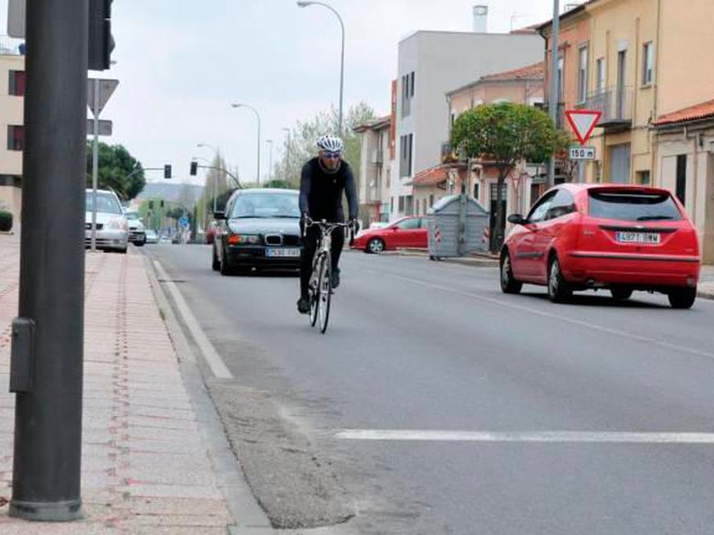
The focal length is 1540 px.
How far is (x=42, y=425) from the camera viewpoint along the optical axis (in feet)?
17.4

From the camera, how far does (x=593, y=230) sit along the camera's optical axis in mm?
19405

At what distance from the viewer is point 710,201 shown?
129 ft

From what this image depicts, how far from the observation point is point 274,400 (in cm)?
967

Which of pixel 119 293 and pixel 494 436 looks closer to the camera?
pixel 494 436

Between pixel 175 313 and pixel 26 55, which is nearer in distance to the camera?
pixel 26 55

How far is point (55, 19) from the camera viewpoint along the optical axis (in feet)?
17.1

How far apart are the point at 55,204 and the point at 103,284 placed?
1483cm

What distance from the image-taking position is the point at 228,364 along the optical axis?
38.1ft

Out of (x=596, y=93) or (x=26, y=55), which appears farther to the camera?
(x=596, y=93)

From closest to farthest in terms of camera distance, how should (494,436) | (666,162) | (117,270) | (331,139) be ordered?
(494,436)
(331,139)
(117,270)
(666,162)

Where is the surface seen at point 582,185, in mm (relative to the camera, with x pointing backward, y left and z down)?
(-20655, -3038, -1111)

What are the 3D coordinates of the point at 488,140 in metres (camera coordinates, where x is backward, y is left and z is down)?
(-43.07, -3.68, -3.56)

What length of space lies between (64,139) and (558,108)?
48258 millimetres

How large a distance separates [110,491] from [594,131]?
143ft

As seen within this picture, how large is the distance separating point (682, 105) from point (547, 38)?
1339 centimetres

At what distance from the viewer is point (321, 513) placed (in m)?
6.16

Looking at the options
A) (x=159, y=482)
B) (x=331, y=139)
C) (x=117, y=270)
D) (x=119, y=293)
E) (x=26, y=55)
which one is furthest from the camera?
(x=117, y=270)

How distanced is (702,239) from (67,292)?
115 feet

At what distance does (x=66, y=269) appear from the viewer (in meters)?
5.28

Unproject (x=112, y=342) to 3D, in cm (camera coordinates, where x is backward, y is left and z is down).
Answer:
(-1212, 193, 59)

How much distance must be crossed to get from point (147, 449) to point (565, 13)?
46.9 meters

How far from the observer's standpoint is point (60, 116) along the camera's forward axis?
5228 mm
